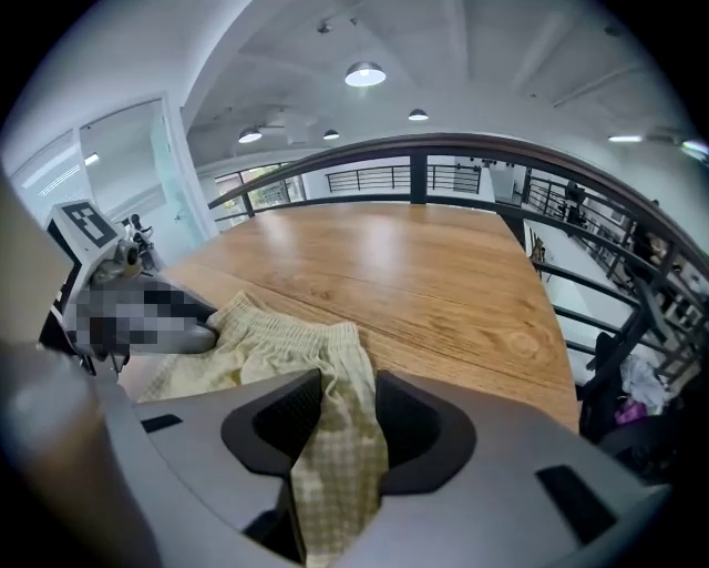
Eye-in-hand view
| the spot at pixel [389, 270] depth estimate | 21 cm |
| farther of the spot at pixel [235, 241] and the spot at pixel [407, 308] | the spot at pixel [235, 241] |
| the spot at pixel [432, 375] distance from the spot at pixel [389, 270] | 13 cm |
